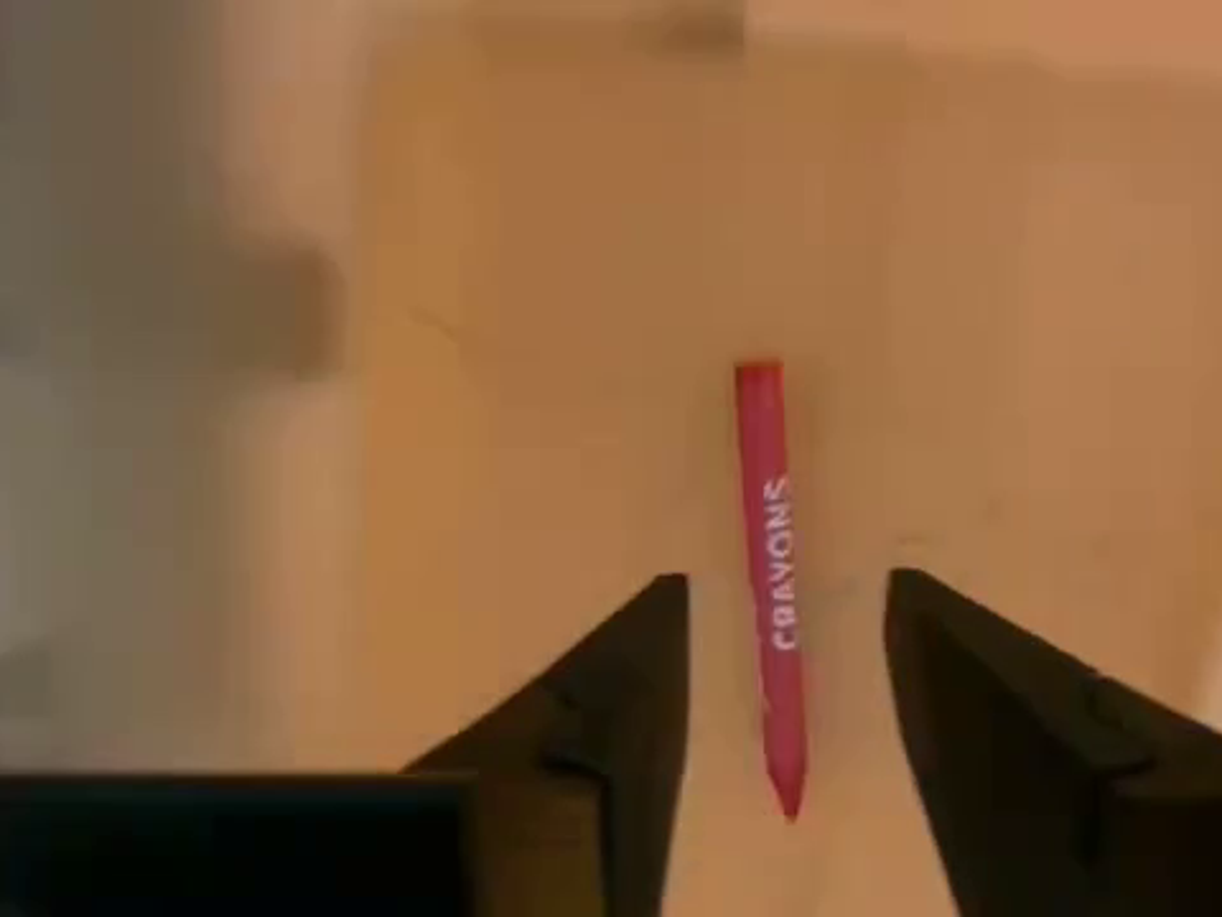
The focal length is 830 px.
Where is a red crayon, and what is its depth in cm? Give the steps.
Location: (770, 574)
Endpoints: (757, 362), (789, 819)
Size in the image = sqrt((789 - 757)^2 + (819 - 362)^2) = 458 px
Actual size: about 8.2 cm
Depth = focal length * actual size / size in the image = 830 * 8.2 / 458 = 14.9 cm
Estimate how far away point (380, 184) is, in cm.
13.7
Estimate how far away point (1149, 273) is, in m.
0.131
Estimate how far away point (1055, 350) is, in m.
0.135
